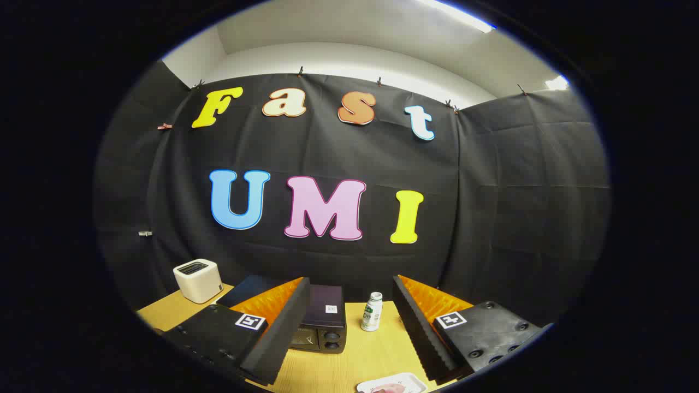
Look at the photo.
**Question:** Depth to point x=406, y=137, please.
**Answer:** Roughly 93.0 cm.

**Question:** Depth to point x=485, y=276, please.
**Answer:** Roughly 73.0 cm.

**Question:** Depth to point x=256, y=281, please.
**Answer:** Roughly 48.3 cm.

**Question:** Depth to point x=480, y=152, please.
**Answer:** Roughly 89.6 cm.

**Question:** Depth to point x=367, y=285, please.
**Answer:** Roughly 82.4 cm.

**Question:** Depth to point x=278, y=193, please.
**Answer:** Roughly 76.6 cm.

